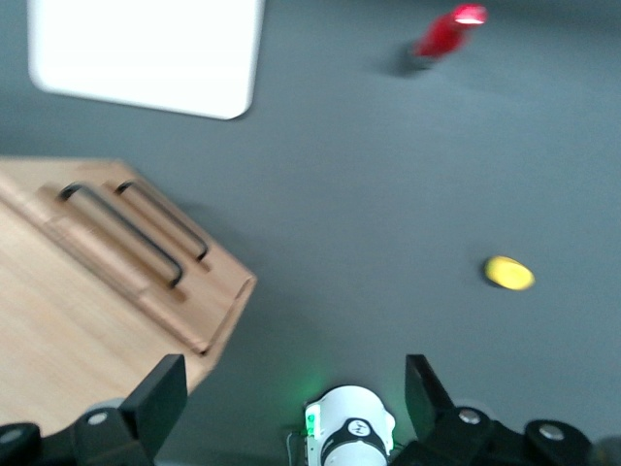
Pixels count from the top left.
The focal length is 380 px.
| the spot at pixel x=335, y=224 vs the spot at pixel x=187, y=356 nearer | the spot at pixel x=187, y=356 |
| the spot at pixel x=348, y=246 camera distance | 72.3 centimeters |
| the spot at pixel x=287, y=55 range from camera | 65.1 centimeters |
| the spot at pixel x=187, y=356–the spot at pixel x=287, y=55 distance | 51.8 centimeters |
